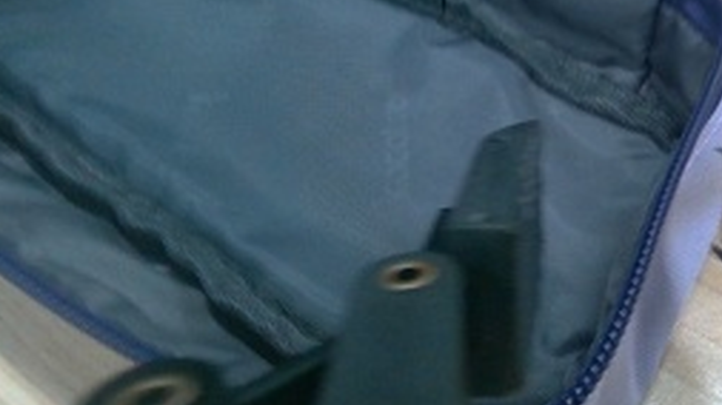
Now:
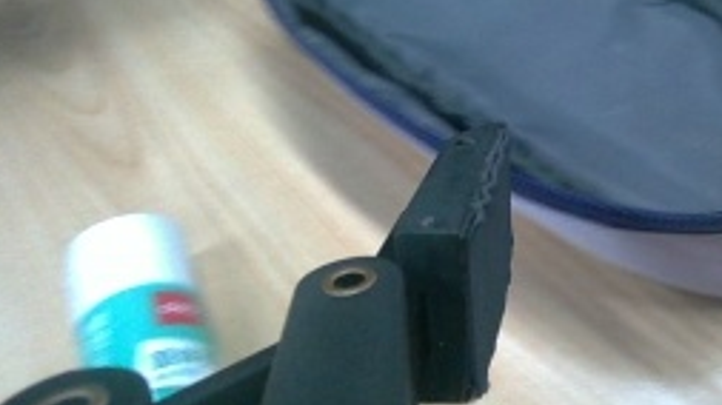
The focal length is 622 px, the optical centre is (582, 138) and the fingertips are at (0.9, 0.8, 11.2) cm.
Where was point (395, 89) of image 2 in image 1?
[48, 199]
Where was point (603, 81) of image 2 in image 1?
[373, 155]
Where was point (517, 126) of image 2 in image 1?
[242, 237]
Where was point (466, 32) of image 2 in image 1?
[187, 89]
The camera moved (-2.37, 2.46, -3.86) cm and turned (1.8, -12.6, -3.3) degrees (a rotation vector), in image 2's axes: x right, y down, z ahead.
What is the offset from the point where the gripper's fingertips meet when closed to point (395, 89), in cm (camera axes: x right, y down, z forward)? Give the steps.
In image 1: (48, 199)
Lens distortion: small
With the camera's turn undone = (48, 199) rotated by (-1.8, 12.6, 3.3) degrees = (247, 186)
Shift in x = 247 - 395 = -148 px
Pixels from centre = 247 - 582 = -335 px
Depth = (focal length * move right - pixels from centre * move ahead) / shift = (622 * (-2.37) - (-335) * (-3.86)) / (-148) = (-1474.14 - 1293.1) / (-148) = -2767.24 / (-148) = 18.7 cm
Right of the camera = (x - centre x) * depth / focal length = (395 - 582) * 18.7 / 622 = -5.6 cm
Down from the camera = (y - centre y) * depth / focal length = (89 - 138) * 18.7 / 622 = -1.5 cm
From the fingertips = (right, down, depth) - fingertips = (-5.6, -1.5, 18.7) - (0.9, 0.8, 11.2) = (-6.5, -2.3, 7.5) cm
Between the fingers? no
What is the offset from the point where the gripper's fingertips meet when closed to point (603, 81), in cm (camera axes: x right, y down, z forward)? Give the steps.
In image 1: (373, 155)
Lens distortion: small
With the camera's turn undone = (373, 155) rotated by (-1.8, 12.6, 3.3) degrees = (516, 166)
Shift in x = 516 - 603 = -87 px
Pixels from centre = 516 - 582 = -66 px
Depth = (focal length * move right - pixels from centre * move ahead) / shift = (622 * (-2.37) - (-66) * (-3.86)) / (-87) = (-1474.14 - 254.76) / (-87) = -1728.9 / (-87) = 19.9 cm
Right of the camera = (x - centre x) * depth / focal length = (603 - 582) * 19.9 / 622 = 0.7 cm
Down from the camera = (y - centre y) * depth / focal length = (81 - 138) * 19.9 / 622 = -1.8 cm
From the fingertips = (right, down, depth) - fingertips = (0.7, -1.8, 19.9) - (0.9, 0.8, 11.2) = (-0.2, -2.6, 8.7) cm
Between the fingers? no
